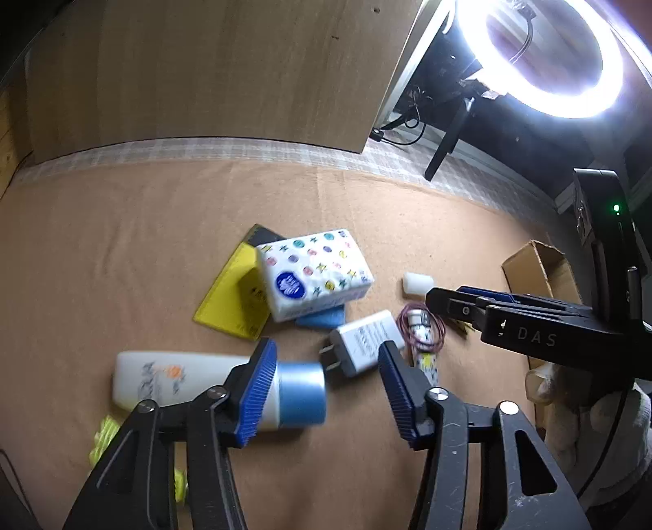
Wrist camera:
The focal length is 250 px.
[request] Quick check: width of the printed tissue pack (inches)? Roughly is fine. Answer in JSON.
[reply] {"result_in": 3}
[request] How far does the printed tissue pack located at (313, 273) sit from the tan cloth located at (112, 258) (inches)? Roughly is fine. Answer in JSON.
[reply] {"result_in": 7}
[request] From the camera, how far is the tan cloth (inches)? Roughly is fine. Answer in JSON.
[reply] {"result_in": 6}
